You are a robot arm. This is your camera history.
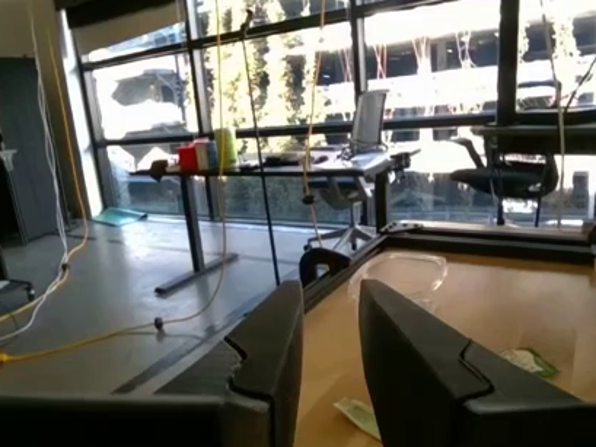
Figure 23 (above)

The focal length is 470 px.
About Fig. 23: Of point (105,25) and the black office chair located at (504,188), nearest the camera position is the black office chair located at (504,188).
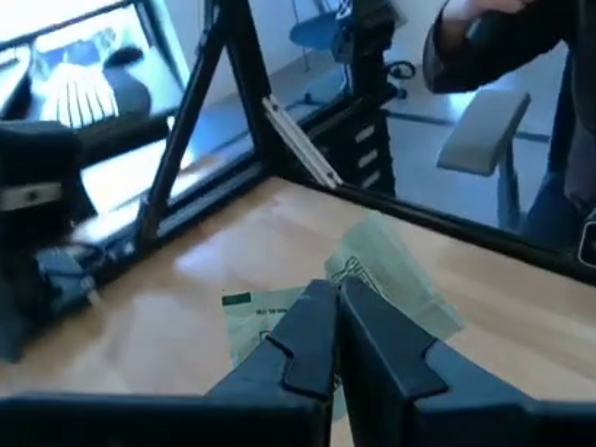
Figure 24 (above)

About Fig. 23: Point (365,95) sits 2.98 m from the camera.
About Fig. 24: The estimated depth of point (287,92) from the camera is 3.00 m.
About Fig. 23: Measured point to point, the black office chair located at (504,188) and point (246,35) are 2.18 m apart.
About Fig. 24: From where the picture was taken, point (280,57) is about 3.21 m away.
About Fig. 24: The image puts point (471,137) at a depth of 0.82 m.
